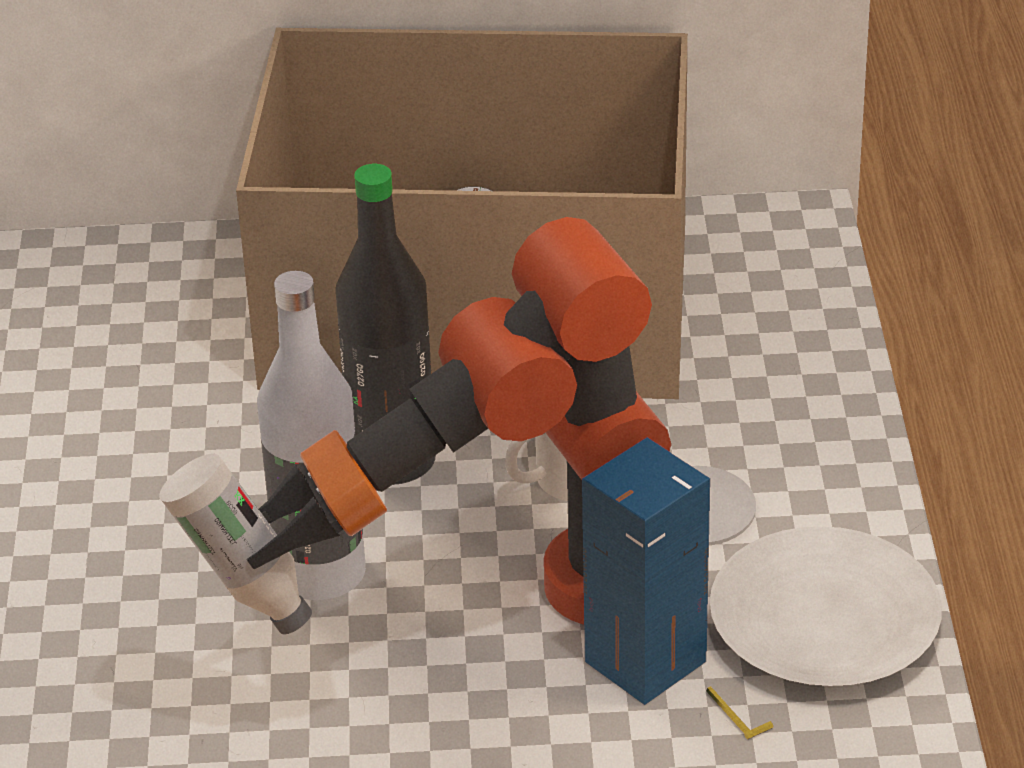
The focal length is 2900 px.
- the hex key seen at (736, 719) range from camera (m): 2.27
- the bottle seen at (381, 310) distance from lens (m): 2.39
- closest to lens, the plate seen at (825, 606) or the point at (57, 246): plate seen at (825, 606)
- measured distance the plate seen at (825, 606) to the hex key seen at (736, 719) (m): 0.15
